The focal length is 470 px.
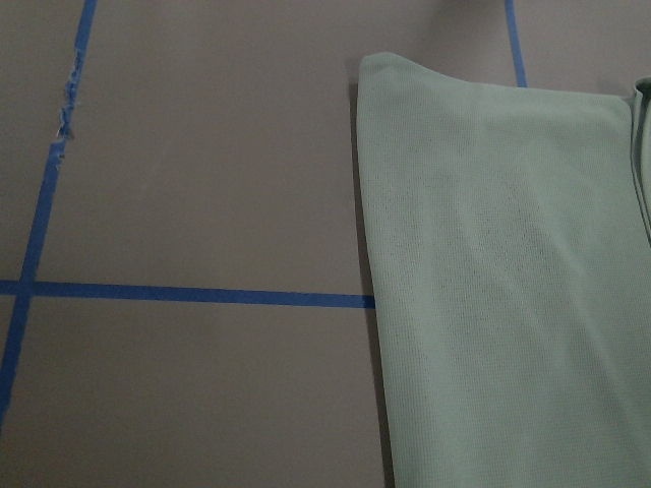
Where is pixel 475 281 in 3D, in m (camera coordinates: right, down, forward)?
(0.117, 0.027, 0.372)

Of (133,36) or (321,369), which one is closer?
(321,369)

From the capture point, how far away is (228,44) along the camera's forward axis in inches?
16.23

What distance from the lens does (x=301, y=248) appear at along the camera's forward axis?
0.359 meters

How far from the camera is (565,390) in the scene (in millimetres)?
353

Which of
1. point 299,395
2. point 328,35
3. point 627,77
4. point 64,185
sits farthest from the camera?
point 627,77

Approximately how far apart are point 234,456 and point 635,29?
0.584 metres

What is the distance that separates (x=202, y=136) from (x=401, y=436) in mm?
269

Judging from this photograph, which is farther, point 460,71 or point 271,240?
point 460,71

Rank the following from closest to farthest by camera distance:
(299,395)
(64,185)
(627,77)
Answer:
(299,395) < (64,185) < (627,77)

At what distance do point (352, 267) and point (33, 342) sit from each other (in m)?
0.221

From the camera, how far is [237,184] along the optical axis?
0.368 metres

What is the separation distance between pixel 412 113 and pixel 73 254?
29.6 cm

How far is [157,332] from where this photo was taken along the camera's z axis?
12.57 inches

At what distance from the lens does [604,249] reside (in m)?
0.404

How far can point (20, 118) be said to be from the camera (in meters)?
0.355

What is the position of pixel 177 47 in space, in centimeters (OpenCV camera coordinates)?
(-12.6, -17.0, 40.2)

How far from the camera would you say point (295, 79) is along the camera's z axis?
0.412 metres

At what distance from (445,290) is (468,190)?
95mm

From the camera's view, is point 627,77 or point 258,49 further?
point 627,77

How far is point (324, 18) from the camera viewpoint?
1.449 ft

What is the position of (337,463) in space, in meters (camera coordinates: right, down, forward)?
(0.007, 0.142, 0.311)

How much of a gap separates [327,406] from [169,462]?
0.345ft
